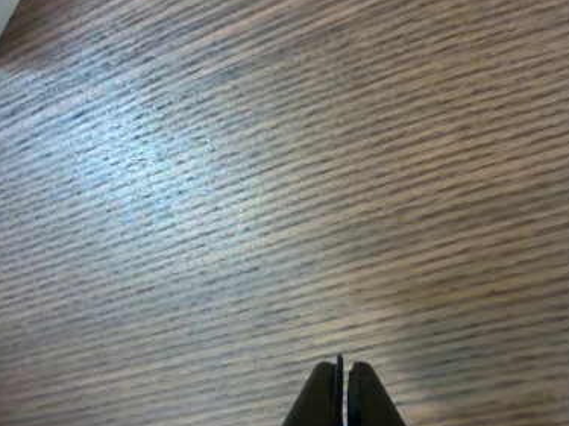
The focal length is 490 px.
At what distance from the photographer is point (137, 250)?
13.0 cm

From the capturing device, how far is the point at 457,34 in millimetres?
97

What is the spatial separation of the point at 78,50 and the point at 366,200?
3.08 inches

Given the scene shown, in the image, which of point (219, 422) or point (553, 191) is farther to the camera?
point (219, 422)

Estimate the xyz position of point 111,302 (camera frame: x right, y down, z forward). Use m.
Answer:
(-0.044, 0.023, 0.135)

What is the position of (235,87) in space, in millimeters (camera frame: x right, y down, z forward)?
(-11, -29, 113)

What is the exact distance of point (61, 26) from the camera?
124 millimetres

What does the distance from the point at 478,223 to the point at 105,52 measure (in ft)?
0.313

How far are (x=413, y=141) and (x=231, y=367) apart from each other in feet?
0.238

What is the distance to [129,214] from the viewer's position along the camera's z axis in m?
0.128

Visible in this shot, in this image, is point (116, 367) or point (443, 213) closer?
point (443, 213)

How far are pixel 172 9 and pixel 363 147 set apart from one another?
0.054 meters

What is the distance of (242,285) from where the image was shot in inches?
4.83

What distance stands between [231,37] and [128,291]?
6.9 centimetres

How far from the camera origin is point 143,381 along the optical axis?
13.7cm

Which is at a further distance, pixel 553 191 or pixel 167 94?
pixel 167 94

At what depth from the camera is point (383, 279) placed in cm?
11.1

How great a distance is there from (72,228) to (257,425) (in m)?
0.070

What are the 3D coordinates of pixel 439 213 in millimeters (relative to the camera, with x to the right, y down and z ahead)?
(34, 0, 105)

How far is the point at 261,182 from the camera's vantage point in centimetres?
11.6

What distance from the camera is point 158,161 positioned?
0.123 metres
